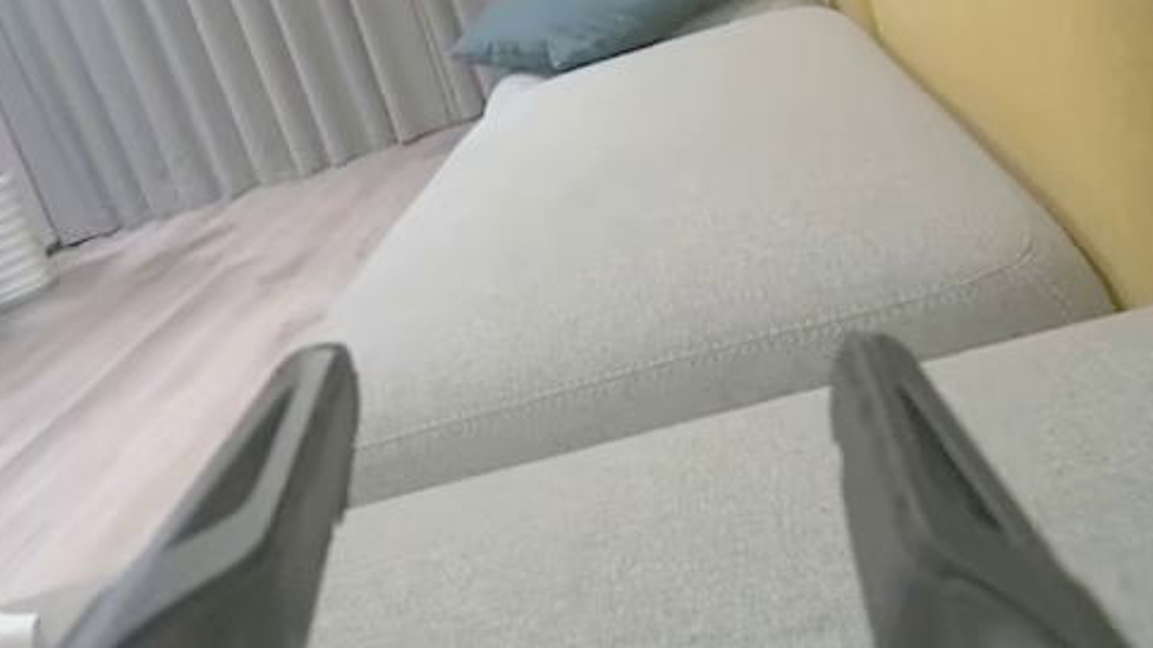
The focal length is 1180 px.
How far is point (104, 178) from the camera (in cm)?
414.3
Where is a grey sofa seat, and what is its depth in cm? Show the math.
Pixel: (709, 204)
Edges: (343, 297), (966, 138)
Size in pixels = sqrt((966 - 343)^2 + (297 - 138)^2) = 643 px
Actual size ≈ 48.9 cm
Distance = focal length * actual size / size in pixels = 1180 * 48.9 / 643 = 89.7 cm
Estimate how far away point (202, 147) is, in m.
4.07
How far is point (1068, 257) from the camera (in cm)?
68.3
